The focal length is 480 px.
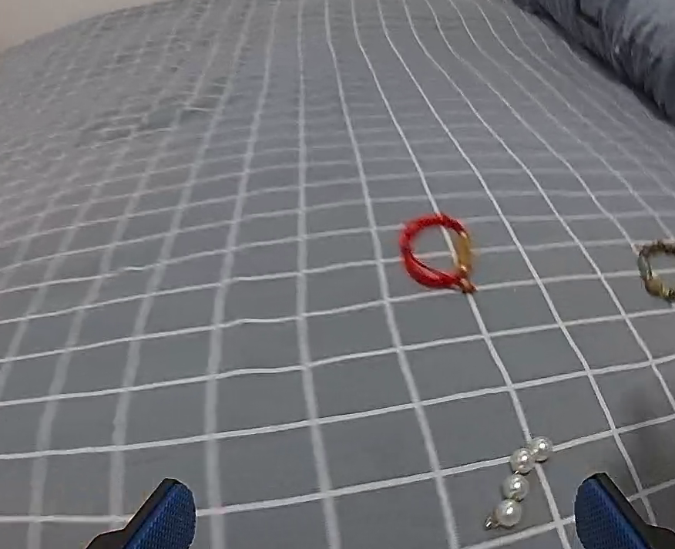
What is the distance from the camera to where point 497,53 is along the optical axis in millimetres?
705

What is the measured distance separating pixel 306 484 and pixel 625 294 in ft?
0.781

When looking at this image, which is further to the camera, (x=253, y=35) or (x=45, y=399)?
(x=253, y=35)

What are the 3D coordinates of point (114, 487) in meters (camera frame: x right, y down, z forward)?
(-0.110, 0.096, 0.192)

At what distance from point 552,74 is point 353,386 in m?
0.655

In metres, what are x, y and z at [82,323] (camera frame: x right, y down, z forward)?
(-0.168, 0.025, 0.278)

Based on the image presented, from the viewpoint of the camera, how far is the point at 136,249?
0.336 meters

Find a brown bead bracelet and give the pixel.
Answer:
(666, 269)

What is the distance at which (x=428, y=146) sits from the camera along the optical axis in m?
0.445

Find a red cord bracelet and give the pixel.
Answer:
(434,253)

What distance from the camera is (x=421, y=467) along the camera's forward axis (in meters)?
0.196

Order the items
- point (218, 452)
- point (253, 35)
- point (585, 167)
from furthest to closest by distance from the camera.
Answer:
point (253, 35), point (585, 167), point (218, 452)

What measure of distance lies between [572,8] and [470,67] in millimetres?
291

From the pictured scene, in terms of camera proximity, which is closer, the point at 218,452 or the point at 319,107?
the point at 218,452

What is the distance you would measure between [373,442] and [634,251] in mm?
254

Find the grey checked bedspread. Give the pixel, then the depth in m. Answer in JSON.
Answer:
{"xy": [249, 280], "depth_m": 0.298}

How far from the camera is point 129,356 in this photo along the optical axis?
254 millimetres

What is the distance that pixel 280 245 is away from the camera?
32.5cm

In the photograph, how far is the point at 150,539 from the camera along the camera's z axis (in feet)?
0.268

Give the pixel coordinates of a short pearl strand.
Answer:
(520, 482)

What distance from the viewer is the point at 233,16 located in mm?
836
